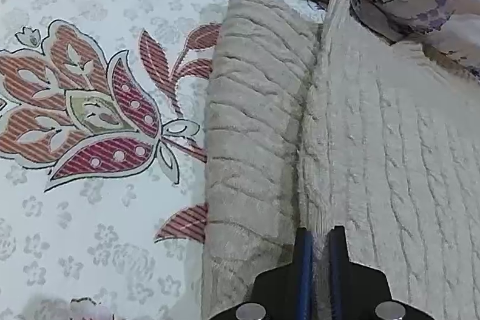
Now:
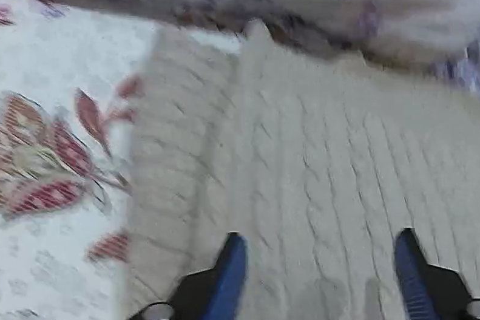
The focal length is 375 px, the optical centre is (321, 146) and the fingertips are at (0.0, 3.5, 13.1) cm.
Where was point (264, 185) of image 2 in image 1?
[356, 168]
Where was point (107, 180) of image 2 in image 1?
[177, 143]
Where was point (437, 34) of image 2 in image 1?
out of view
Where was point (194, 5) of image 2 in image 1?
out of view
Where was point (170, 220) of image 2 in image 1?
[257, 202]
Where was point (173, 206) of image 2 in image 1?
[259, 185]
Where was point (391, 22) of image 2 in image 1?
[456, 21]
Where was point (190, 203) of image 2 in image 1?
[278, 185]
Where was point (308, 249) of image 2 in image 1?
[396, 239]
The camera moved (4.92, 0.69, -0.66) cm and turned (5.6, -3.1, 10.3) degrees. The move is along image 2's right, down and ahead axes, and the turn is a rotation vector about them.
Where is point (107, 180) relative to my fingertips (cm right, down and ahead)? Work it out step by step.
Same point in image 1: (177, 143)
Lens distortion: too large to triangulate
Depth by eye ≈ 14.7 cm
Right of the camera ≈ -9.5 cm
Down from the camera ≈ 1.5 cm
Offset = (right, down, depth) - fingertips = (-9.5, 1.5, 14.7) - (0.0, 3.5, 13.1) = (-9.5, -2.0, 1.6) cm
Would closing now pinch that exact spot? no
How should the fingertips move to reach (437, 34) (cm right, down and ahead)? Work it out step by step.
Same point in image 1: out of view, so can't triangulate
Depth by eye ≈ 29.2 cm
Right of the camera ≈ 9.6 cm
Down from the camera ≈ -9.3 cm
Offset = (right, down, depth) - fingertips = (9.6, -9.3, 29.2) - (0.0, 3.5, 13.1) = (9.6, -12.8, 16.1) cm
Would closing now pinch that exact spot? no
